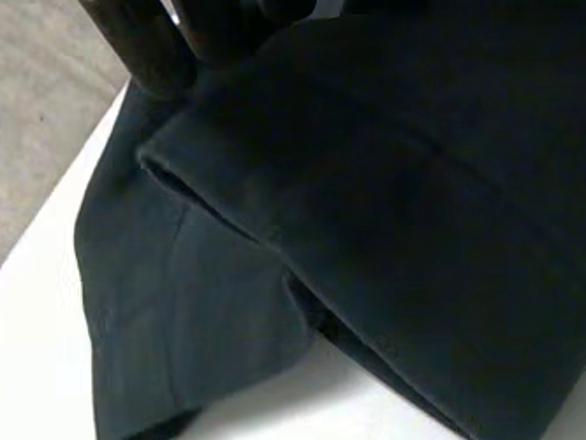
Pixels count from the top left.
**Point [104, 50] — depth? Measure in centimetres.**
58.7 cm

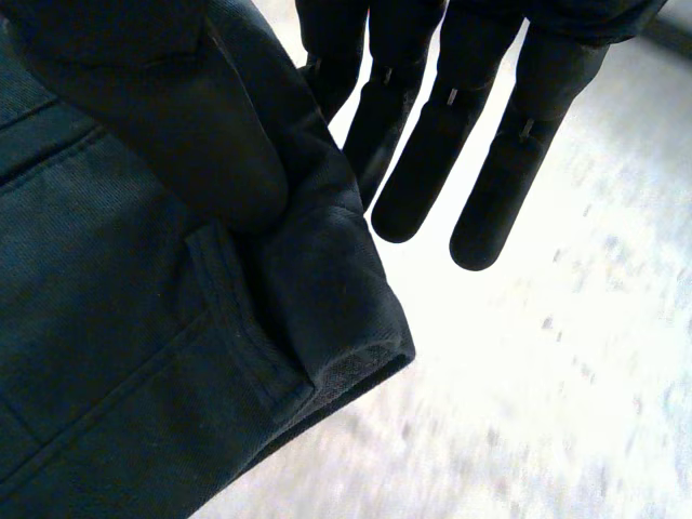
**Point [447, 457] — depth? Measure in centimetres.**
50.3 cm

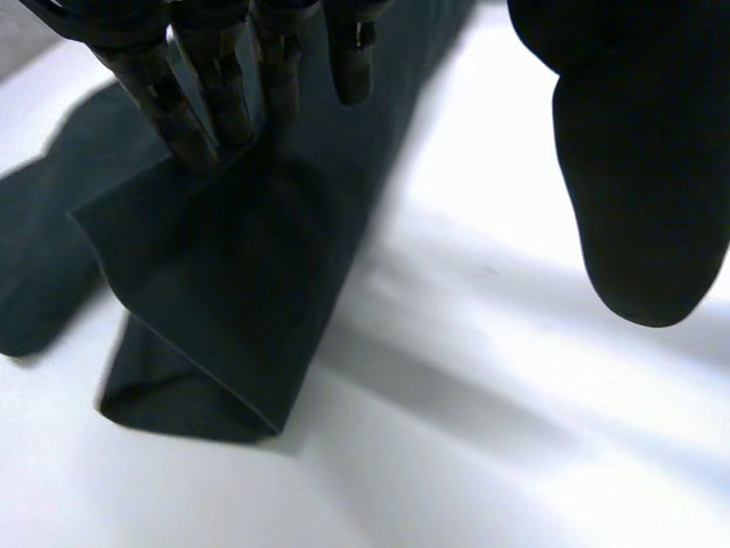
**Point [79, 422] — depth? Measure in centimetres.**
24.9 cm

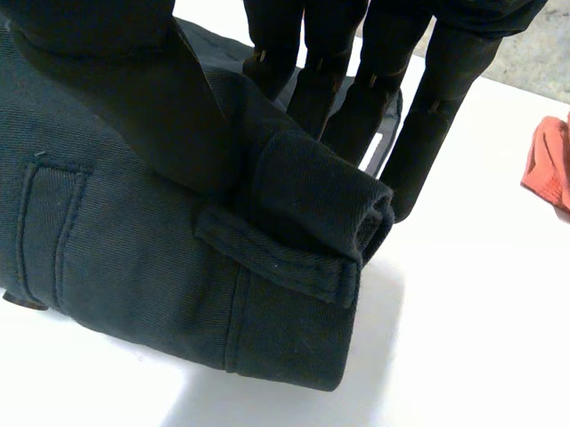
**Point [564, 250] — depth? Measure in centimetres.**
24.3 cm

